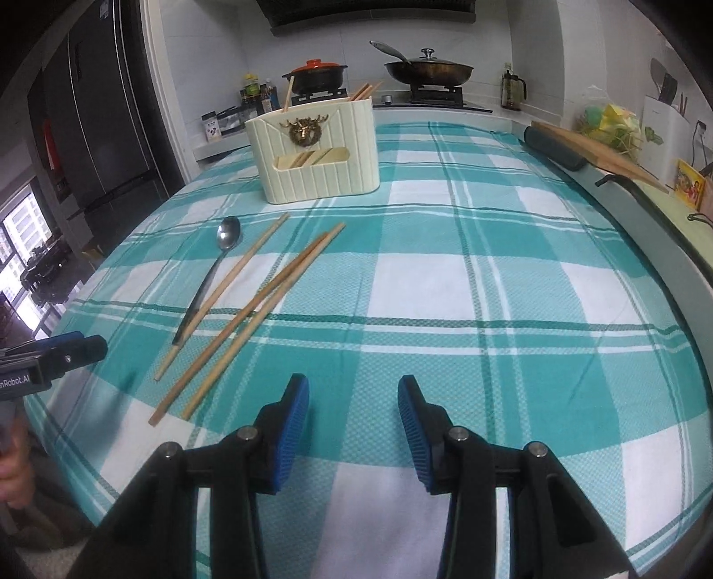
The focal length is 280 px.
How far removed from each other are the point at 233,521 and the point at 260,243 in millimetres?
259

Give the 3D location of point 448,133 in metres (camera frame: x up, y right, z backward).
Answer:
(0.430, 0.238, -0.543)

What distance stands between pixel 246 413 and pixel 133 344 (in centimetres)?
15.5

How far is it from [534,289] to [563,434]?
11.6 cm

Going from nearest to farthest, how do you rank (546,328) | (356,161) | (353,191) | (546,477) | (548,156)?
(546,477) < (546,328) < (356,161) < (353,191) < (548,156)

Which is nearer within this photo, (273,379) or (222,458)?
(222,458)

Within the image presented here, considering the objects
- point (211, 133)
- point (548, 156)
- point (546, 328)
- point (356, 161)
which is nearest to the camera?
point (546, 328)

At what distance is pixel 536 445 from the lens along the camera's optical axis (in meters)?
0.066

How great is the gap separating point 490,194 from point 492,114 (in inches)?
21.47

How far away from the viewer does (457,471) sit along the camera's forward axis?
65 millimetres

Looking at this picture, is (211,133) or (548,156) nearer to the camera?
(548,156)

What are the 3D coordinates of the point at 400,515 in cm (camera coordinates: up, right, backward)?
(-9.6, 2.3, -9.9)

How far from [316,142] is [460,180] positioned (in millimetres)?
201

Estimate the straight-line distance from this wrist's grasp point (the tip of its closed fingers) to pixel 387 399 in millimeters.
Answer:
27

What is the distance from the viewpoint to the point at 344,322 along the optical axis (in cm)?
18.5

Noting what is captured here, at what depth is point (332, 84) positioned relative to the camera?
739mm

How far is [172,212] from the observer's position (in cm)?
41.2

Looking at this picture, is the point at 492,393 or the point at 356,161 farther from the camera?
the point at 356,161

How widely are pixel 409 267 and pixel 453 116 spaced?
626 millimetres

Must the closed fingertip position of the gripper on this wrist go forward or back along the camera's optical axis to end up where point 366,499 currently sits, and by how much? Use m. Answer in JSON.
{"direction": "back", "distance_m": 0.022}

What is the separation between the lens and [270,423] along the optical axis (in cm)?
8.7

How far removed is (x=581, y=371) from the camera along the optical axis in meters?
0.129

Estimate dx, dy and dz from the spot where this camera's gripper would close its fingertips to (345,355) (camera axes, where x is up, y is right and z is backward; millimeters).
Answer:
(7, -5, -38)

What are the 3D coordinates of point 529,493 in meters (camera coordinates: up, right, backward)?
(-0.052, 0.050, -0.051)

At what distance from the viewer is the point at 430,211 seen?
277 mm

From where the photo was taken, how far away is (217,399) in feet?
0.501

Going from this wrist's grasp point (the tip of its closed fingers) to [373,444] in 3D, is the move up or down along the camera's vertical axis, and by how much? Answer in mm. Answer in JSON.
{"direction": "down", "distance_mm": 32}
